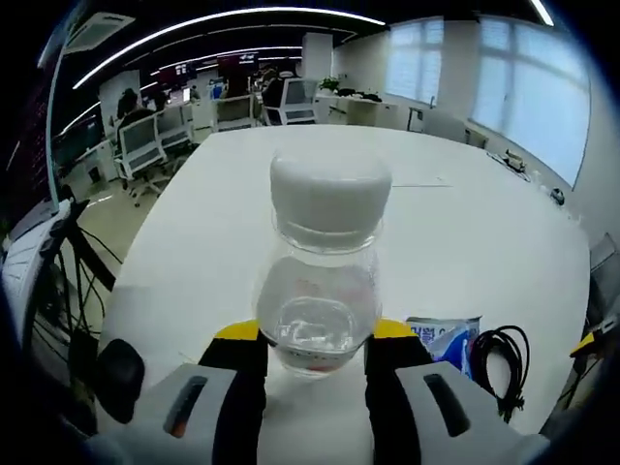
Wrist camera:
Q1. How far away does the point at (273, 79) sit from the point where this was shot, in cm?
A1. approx. 180.8 centimeters

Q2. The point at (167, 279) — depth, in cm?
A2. approx. 20.7 centimeters

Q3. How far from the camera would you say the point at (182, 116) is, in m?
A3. approx. 2.041 meters

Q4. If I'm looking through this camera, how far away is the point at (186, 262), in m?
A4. approx. 0.233 meters

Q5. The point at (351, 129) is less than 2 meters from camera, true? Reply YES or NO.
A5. YES

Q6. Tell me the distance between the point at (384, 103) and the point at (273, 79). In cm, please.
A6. approx. 182.1 centimeters

